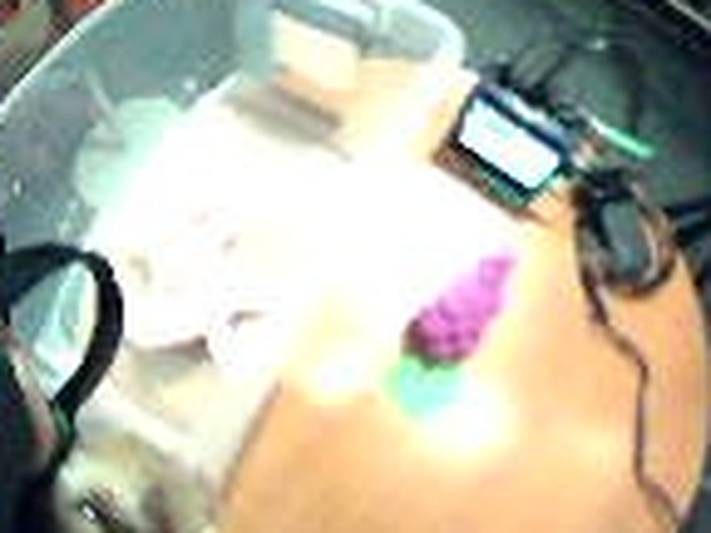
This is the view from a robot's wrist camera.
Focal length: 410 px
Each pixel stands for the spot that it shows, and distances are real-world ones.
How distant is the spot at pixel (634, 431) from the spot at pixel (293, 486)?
35.3cm
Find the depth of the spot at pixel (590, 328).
38.8cm
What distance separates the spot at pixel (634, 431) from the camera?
34.7cm
